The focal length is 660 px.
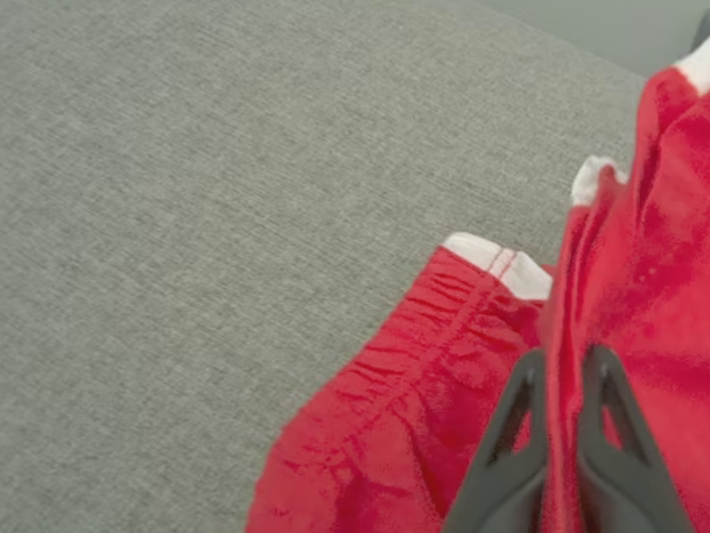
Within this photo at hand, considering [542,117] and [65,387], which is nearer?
[65,387]

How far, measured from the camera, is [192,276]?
0.231 metres

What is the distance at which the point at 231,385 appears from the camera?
0.683 feet

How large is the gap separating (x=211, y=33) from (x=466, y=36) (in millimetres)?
107

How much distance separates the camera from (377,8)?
31.5 centimetres

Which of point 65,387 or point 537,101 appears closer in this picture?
point 65,387

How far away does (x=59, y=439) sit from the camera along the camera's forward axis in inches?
8.08

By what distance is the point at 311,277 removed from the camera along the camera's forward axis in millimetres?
227

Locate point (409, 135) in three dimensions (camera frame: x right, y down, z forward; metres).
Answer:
(0.022, -0.051, 0.265)

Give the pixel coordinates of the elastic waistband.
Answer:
[414,337]

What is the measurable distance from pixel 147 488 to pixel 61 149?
132mm

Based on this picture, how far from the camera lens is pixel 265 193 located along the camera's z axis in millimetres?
250

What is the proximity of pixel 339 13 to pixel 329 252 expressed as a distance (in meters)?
0.134

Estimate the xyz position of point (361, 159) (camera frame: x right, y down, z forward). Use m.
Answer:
(0.004, -0.040, 0.258)

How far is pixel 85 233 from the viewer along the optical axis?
0.245 metres

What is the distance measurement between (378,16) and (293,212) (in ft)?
0.394

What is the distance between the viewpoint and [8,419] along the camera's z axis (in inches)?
8.29
